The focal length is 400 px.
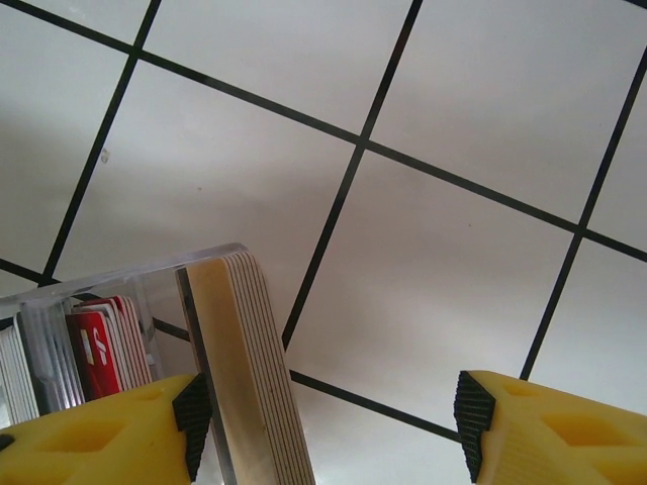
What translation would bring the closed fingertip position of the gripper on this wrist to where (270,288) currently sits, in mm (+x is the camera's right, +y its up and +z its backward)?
(-24, 17, -70)

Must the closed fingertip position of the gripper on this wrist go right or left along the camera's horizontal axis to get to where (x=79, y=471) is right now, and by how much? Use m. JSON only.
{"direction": "left", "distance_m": 0.037}

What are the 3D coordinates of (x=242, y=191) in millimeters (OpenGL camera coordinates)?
(-33, 23, -163)

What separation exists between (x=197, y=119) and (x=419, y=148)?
3.61 inches

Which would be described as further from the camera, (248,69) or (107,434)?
(248,69)

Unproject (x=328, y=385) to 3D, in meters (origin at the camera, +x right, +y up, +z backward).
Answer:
(0.002, -0.057, -0.165)

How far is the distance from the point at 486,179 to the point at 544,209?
2.8 centimetres

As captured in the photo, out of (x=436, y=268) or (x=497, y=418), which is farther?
(x=436, y=268)

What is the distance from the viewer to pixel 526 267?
0.167 m

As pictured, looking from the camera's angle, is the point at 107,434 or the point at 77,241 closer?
the point at 107,434

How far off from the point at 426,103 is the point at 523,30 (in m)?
0.052

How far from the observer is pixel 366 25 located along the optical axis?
16.4 cm

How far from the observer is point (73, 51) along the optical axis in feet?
0.526

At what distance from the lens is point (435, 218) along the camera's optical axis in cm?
16.6

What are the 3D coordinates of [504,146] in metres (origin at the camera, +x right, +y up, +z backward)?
(0.076, 0.042, -0.167)

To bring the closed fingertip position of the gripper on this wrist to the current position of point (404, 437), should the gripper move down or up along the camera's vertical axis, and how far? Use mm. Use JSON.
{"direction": "down", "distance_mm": 45}

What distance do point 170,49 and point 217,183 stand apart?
2.29 inches

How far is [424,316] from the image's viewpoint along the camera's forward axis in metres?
0.166

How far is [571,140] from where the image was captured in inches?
6.60

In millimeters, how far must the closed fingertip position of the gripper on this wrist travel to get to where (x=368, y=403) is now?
81

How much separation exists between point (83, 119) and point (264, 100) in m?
0.074

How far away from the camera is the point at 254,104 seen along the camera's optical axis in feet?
0.535

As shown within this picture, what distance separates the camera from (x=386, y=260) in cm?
16.5

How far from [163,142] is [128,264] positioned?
0.168 feet

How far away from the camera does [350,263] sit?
0.165m
